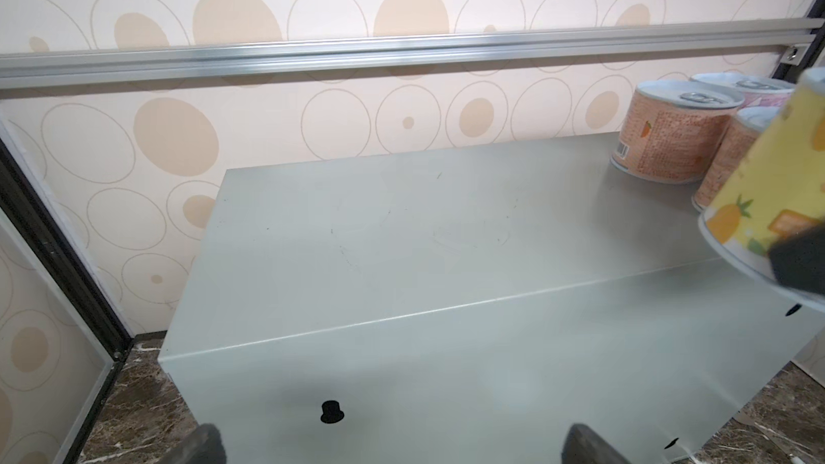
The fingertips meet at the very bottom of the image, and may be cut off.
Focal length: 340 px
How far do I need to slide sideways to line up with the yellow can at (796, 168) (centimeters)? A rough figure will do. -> right 15
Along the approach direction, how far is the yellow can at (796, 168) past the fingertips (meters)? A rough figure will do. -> 0.06
